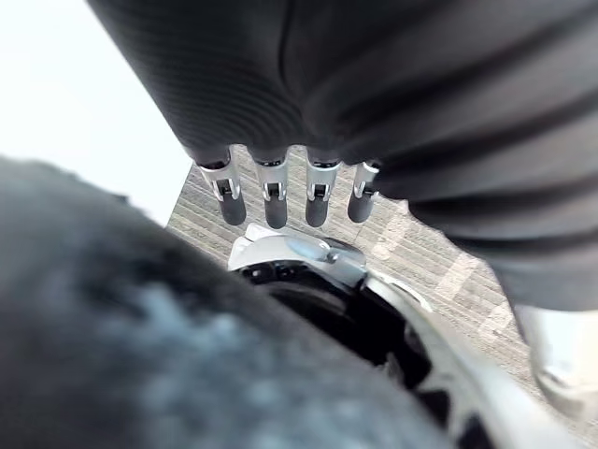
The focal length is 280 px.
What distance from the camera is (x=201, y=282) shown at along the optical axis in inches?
2.68

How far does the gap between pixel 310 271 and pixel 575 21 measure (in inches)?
4.36

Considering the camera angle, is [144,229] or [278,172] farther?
[278,172]

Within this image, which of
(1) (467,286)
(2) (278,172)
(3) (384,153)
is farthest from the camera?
(1) (467,286)

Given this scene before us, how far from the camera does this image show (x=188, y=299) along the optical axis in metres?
0.063

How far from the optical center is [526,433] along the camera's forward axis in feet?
0.195

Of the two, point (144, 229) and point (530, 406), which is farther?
point (144, 229)

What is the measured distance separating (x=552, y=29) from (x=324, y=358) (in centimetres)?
6.7

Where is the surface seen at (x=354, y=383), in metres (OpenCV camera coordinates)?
(0.010, 0.032, 0.061)

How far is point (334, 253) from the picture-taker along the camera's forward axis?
0.155m

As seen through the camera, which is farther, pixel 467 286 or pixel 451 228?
pixel 467 286

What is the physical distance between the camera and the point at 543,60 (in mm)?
38

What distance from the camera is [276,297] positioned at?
0.402 ft

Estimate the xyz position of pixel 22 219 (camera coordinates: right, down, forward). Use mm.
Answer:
(-86, -4, 86)

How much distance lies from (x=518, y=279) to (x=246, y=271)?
99mm

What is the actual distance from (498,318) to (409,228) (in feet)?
0.898

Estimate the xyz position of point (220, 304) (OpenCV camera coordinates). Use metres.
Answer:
(-0.020, 0.016, 0.064)

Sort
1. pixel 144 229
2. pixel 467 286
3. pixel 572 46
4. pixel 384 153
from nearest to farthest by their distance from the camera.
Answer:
pixel 572 46 → pixel 384 153 → pixel 144 229 → pixel 467 286

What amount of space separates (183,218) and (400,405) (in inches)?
27.16

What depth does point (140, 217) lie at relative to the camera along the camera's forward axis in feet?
0.371

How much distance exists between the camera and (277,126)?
6.5cm

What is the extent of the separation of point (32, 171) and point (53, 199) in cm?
1.5

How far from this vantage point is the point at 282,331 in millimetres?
67
